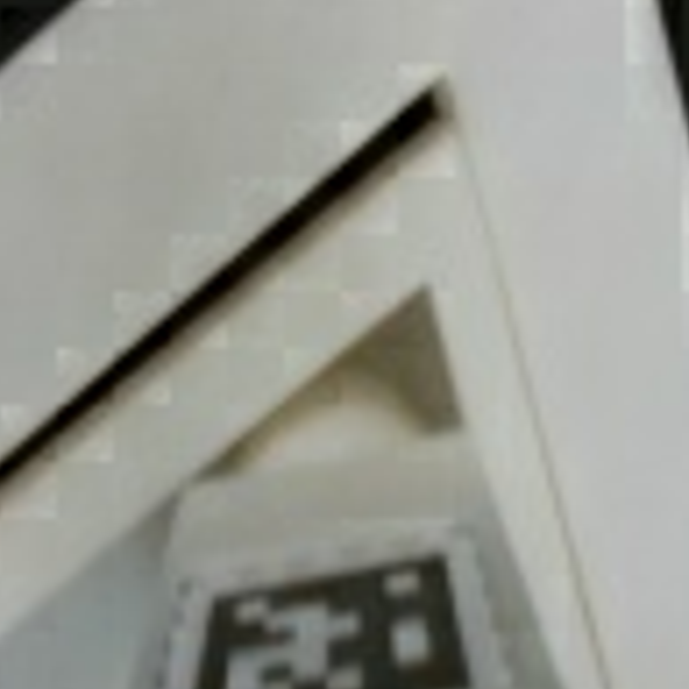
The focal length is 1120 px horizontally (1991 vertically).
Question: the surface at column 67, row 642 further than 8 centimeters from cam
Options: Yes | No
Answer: Yes

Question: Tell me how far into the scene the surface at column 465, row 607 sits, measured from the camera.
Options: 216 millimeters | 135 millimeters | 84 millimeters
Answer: 84 millimeters

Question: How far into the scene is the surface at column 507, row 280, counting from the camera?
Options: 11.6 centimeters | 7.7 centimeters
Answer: 11.6 centimeters

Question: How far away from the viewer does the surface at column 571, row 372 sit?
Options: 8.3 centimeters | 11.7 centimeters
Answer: 11.7 centimeters

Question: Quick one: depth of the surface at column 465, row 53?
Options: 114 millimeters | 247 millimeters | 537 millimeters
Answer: 114 millimeters

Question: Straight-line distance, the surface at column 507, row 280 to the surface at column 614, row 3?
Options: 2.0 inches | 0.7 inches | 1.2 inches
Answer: 0.7 inches

